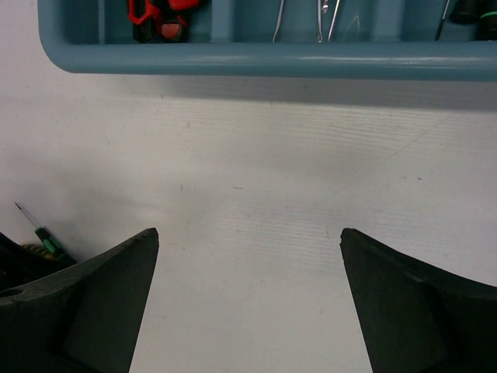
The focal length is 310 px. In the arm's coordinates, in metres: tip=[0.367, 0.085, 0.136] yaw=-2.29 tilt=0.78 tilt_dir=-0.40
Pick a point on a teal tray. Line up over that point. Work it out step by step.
Teal tray: pixel (399, 52)
Going straight down, the gripper lands at: (295, 196)
Offset right in the image ≈ 0.074 m
Offset up in the image ≈ 0.096 m
Image right, in the arm's axes = (cos(yaw), sin(yaw)) = (cos(-2.29), sin(-2.29)) = (-0.659, -0.752)
Image up, in the arm's axes = (-sin(yaw), cos(yaw)) = (0.752, -0.659)
Move = offset right * image right + offset up * image up = 0.074 * (-0.659, -0.752) + 0.096 * (0.752, -0.659) = (0.023, -0.119) m
Goal = tip + move = (0.367, 0.085) + (0.023, -0.119) = (0.390, -0.034) m
Length of the move = sqrt(0.023^2 + (-0.119)^2) = 0.121 m
Lined up before moving (within 0.02 m)? 0.121 >= 0.02, so no
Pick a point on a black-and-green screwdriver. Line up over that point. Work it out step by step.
Black-and-green screwdriver: pixel (50, 242)
Going straight down, the gripper lands at: (295, 196)
Offset right in the image ≈ -0.301 m
Offset up in the image ≈ -0.065 m
Image right, in the arm's axes = (cos(yaw), sin(yaw)) = (cos(-2.29), sin(-2.29)) = (-0.659, -0.752)
Image up, in the arm's axes = (-sin(yaw), cos(yaw)) = (0.752, -0.659)
Move = offset right * image right + offset up * image up = -0.301 * (-0.659, -0.752) + (-0.065) * (0.752, -0.659) = (0.149, 0.269) m
Goal = tip + move = (0.367, 0.085) + (0.149, 0.269) = (0.516, 0.354) m
Length of the move = sqrt(0.149^2 + 0.269^2) = 0.308 m
Lined up before moving (within 0.02 m)? 0.308 >= 0.02, so no
